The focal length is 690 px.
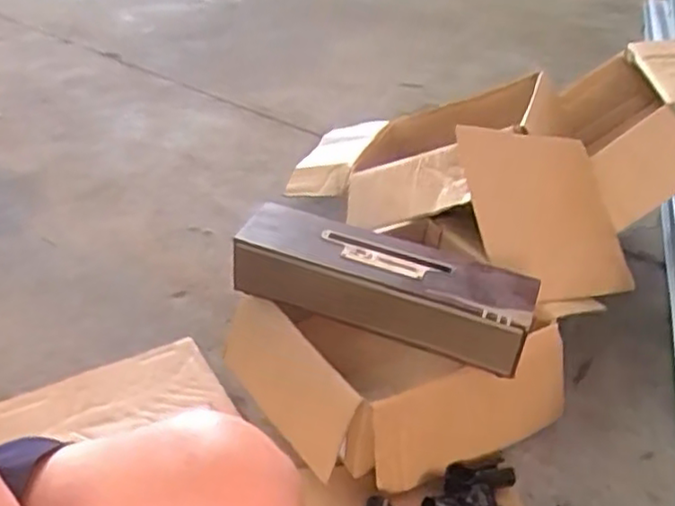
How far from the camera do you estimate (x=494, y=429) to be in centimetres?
86.8

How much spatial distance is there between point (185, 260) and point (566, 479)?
71.3 cm

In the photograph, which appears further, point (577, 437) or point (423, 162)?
point (423, 162)

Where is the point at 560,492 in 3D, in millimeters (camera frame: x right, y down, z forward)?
(287, 308, 884)

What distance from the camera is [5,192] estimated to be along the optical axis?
1.461 m

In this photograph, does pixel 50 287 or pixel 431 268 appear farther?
pixel 50 287

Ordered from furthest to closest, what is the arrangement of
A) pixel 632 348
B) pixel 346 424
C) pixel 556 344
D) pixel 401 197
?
pixel 401 197 > pixel 632 348 > pixel 556 344 > pixel 346 424

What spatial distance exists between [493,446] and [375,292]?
250mm

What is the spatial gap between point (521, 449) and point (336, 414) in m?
0.271

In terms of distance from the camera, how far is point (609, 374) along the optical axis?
1073 mm

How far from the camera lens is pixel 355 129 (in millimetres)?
1563

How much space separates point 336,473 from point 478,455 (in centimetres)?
18.2

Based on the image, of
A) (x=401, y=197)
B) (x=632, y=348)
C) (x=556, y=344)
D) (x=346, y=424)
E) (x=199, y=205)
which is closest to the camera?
(x=346, y=424)

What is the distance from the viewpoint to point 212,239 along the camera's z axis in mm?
1303

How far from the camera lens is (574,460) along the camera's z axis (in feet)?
3.057

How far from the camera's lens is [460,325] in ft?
2.688

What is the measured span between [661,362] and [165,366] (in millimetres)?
769

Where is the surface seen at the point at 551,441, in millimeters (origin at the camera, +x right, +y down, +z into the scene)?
(296, 262, 950)

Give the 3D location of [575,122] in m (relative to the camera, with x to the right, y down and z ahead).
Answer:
(0.528, -0.290, 1.522)

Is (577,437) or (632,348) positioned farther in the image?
(632,348)

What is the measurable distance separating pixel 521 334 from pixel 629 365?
1.302 feet

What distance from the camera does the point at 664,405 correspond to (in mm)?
1040

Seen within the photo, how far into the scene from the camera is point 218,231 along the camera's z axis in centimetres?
131.5
